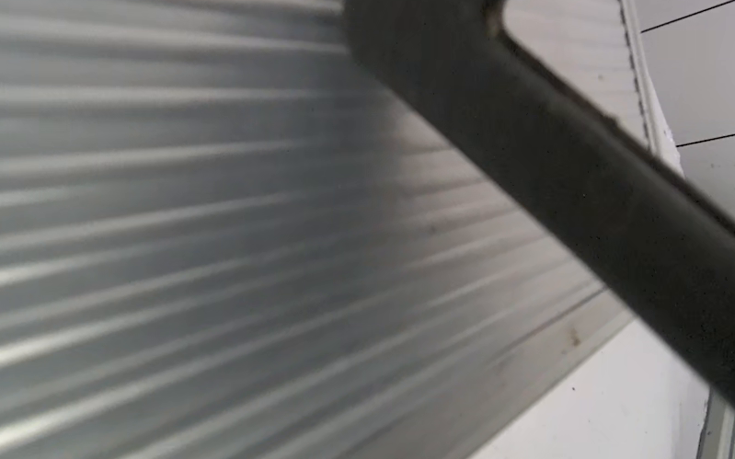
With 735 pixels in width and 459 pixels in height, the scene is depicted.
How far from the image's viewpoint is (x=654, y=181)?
0.054 meters

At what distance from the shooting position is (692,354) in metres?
0.054

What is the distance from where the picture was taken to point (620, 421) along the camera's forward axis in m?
0.249

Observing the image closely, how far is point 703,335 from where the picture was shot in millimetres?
53

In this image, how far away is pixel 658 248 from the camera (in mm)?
53
